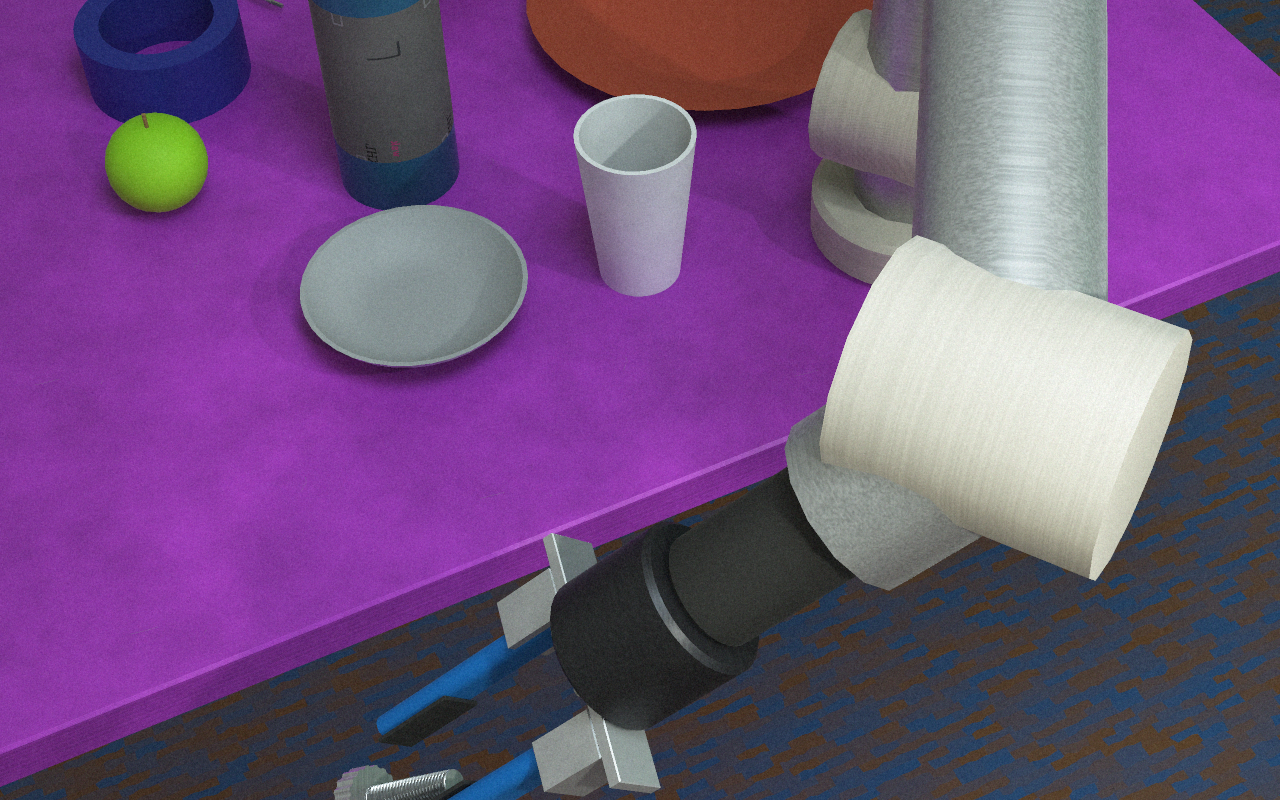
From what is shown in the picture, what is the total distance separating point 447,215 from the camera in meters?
1.199

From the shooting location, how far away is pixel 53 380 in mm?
1148

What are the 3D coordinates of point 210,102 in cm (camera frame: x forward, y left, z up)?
(129.8, 28.4, 19.7)

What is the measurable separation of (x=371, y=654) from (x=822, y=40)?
3.097ft

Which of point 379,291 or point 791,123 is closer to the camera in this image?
point 379,291

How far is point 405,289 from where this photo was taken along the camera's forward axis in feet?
3.886

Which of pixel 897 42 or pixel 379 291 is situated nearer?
pixel 897 42

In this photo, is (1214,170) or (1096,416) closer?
(1096,416)

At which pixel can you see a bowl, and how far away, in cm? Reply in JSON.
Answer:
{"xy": [413, 286], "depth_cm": 118.6}

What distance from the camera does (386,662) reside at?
2.009m

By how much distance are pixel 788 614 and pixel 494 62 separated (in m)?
0.708

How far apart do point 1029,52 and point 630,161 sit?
0.494m

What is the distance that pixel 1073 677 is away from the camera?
1.974m

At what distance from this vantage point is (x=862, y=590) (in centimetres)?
205.3

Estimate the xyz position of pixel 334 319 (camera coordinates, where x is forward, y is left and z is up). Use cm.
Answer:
(116.0, 18.1, 4.8)

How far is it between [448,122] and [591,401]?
0.713 ft

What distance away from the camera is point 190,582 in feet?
3.434

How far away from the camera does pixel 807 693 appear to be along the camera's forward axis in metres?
1.970
